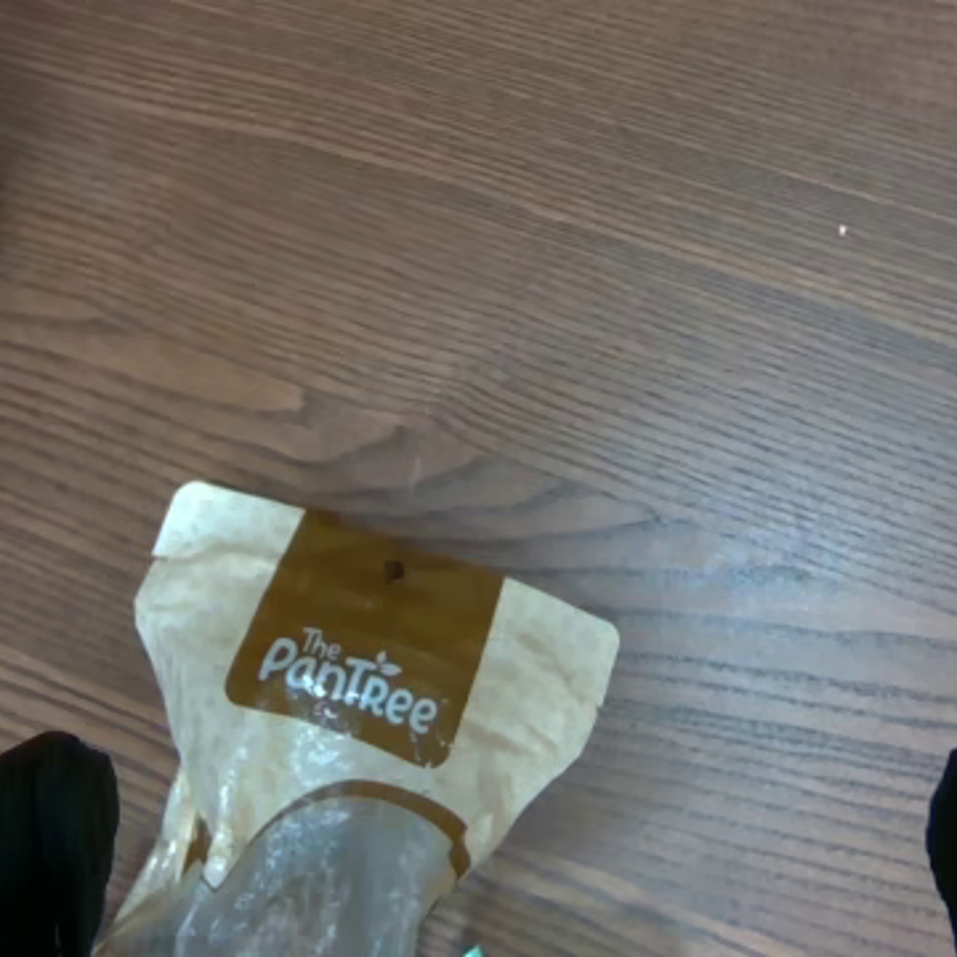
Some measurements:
In gripper-forward terms, how far away is the packet from the tips?
A. 7.0 centimeters
B. 13.0 centimeters
=> B. 13.0 centimeters
Lateral shift needed to align the end effector with the packet?
A. 3.7 centimeters left
B. 3.7 centimeters right
=> A. 3.7 centimeters left
